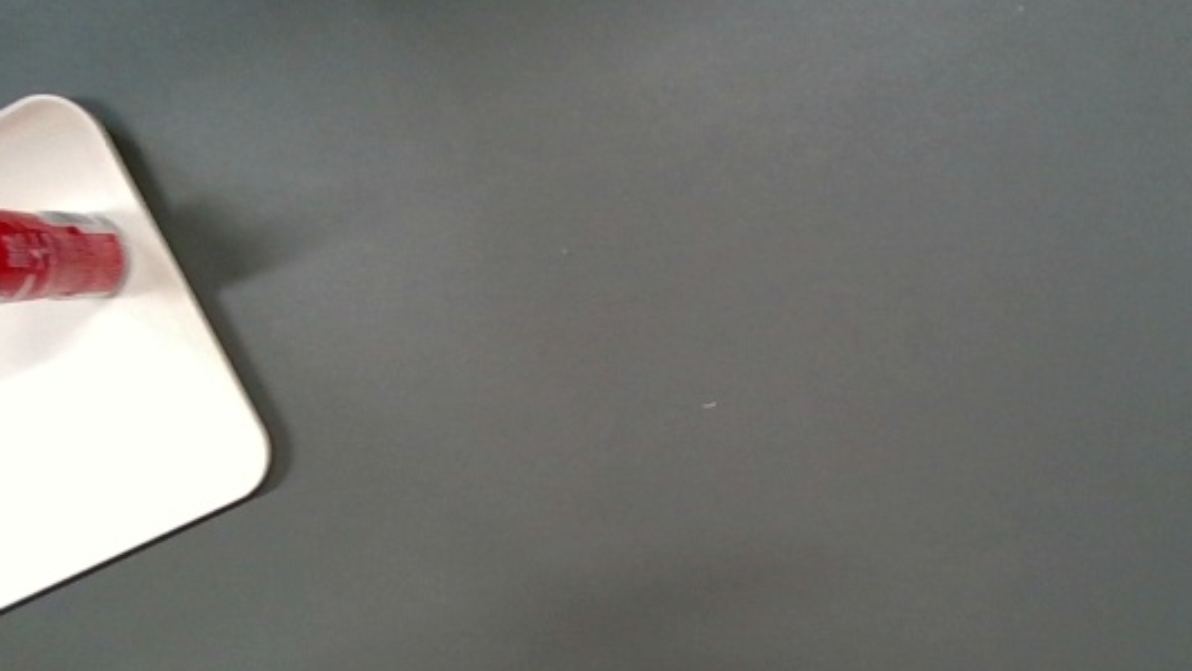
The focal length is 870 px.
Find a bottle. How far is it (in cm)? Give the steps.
Location: (32, 259)
Edges: (41, 214), (41, 299)
Size in pixels = 299 - 214 = 85 px
Physical size ≈ 4.7 cm
Depth = focal length × physical size / size in pixels = 870 × 4.7 / 85 = 48.1 cm
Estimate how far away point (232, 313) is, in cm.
53.9
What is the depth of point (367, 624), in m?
0.573
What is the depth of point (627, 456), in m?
0.541
